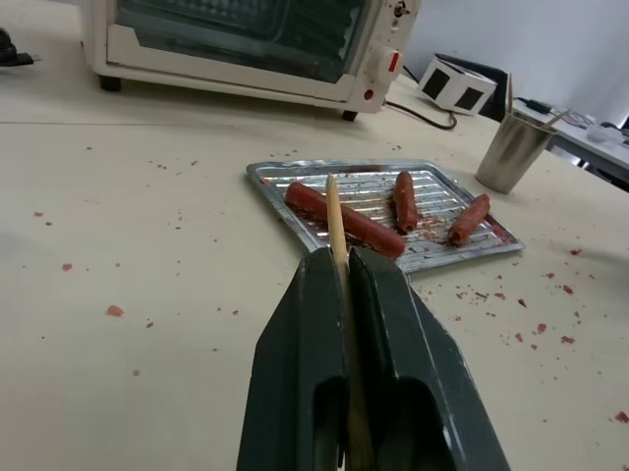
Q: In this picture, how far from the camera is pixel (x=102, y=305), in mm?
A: Looks like 171 millimetres.
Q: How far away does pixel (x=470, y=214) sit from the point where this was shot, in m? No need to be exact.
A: Roughly 0.34 metres.
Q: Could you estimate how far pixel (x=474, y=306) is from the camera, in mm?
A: 260 millimetres from the camera.
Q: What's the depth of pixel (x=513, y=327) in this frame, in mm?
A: The depth is 255 millimetres.
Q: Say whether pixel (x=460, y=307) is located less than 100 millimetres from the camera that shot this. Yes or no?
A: no
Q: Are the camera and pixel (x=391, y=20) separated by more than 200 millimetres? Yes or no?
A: yes
